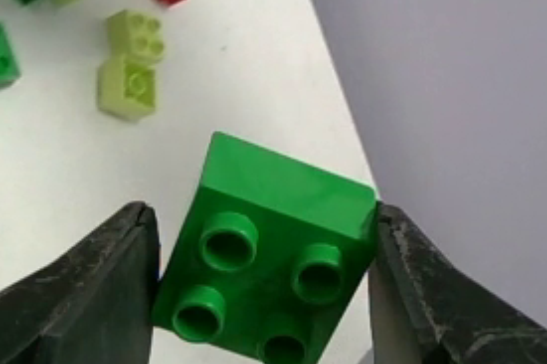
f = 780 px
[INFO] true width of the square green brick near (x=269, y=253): 31 millimetres.
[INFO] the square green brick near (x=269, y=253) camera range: 130 millimetres.
